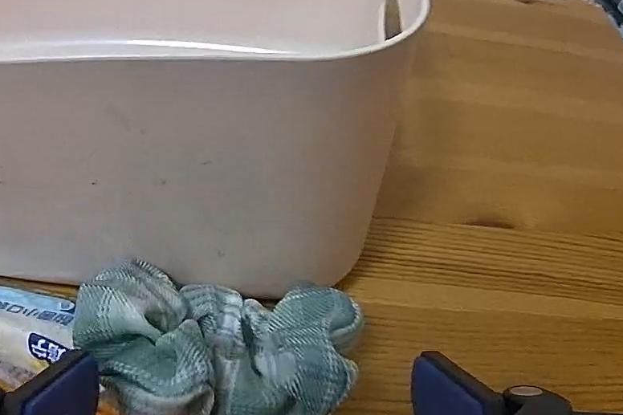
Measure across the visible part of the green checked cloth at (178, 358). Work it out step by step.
Actual size ~ 7.8 cm
Edge pixels: (77, 345), (355, 383)
Apparent size = sqrt((355 - 77)**2 + (383 - 345)**2) = 281 px
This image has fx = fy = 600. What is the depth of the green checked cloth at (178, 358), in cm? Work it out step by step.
Depth = focal length * actual size / apparent size = 600 * 7.8 / 281 = 16.7 cm
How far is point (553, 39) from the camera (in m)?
0.39
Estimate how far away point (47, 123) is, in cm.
15.8
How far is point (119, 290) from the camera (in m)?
0.16
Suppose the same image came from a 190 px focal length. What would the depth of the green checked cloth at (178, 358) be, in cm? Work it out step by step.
Depth = focal length * actual size / apparent size = 190 * 7.8 / 281 = 5.3 cm
